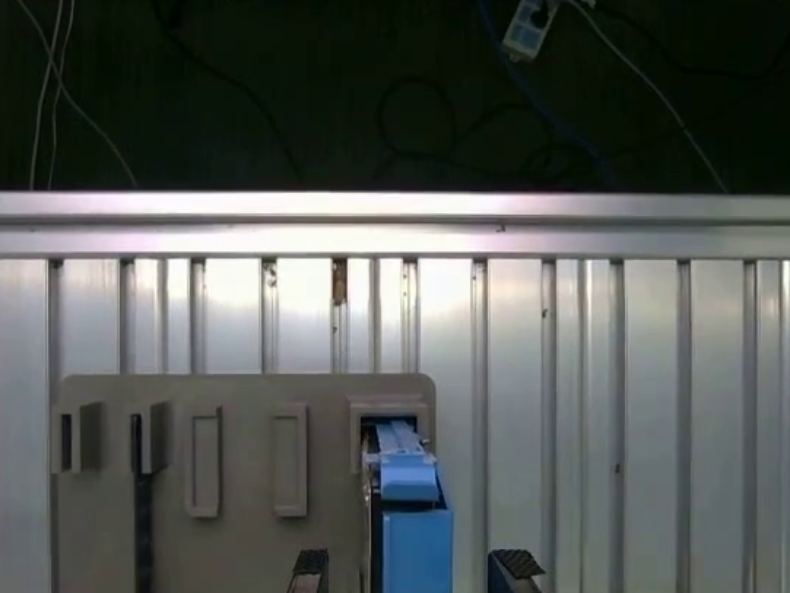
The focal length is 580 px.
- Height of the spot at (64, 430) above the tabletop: 0.03 m
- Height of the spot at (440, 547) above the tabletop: 0.16 m
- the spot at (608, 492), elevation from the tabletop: 0.00 m
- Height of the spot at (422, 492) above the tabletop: 0.16 m
